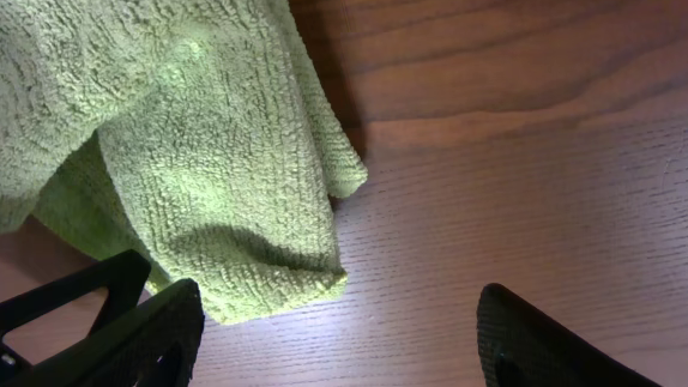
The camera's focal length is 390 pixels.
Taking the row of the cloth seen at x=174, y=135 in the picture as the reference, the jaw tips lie below it.
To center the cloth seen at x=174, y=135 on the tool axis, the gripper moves 6.0 centimeters left and 2.3 centimeters up.
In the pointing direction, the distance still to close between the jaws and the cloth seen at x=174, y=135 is 6.2 centimeters.
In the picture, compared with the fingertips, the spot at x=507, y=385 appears lower.
